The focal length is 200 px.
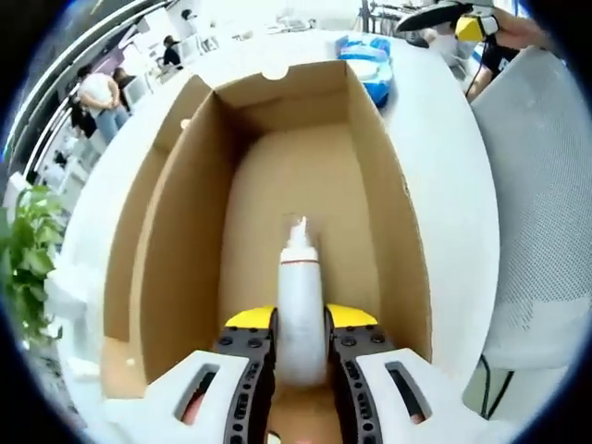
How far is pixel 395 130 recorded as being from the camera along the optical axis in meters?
0.216

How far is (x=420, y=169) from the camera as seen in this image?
0.189 metres

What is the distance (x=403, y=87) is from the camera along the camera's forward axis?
25.9 cm

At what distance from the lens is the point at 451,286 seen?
136 mm

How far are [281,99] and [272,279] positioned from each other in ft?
0.622

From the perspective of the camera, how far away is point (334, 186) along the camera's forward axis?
0.630 feet

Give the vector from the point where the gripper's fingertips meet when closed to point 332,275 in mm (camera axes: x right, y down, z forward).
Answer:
(28, -5, 35)

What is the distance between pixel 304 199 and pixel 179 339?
173 mm

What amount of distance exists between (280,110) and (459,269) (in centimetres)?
25.8

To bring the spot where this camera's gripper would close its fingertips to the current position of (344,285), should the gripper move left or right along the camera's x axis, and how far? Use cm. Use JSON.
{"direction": "right", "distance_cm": 3.7}

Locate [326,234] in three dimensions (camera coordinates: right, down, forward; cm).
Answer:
(2.2, 1.2, 17.5)

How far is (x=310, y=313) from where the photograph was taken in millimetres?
98

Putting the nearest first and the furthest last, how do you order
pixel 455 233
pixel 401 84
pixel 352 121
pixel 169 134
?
pixel 455 233 → pixel 352 121 → pixel 169 134 → pixel 401 84

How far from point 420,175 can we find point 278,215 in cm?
16.0

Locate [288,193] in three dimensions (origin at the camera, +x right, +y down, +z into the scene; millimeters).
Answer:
(-15, -28, 198)

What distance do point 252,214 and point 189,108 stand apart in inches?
6.81

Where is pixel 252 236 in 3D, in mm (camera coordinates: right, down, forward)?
(-48, 15, 186)

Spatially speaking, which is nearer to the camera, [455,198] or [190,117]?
[455,198]

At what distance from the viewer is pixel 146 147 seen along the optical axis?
0.329 meters

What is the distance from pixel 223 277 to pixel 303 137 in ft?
0.604

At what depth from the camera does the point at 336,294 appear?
0.152 m

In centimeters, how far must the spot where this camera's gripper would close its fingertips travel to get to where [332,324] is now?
4.0

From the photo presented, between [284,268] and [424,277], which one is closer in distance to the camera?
[424,277]

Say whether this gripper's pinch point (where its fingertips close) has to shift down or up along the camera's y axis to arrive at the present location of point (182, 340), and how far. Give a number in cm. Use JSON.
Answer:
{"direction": "down", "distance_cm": 4.6}

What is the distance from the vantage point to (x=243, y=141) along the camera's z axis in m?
0.243

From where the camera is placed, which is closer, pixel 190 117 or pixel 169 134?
pixel 190 117

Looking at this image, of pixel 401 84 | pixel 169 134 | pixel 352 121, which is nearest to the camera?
pixel 352 121
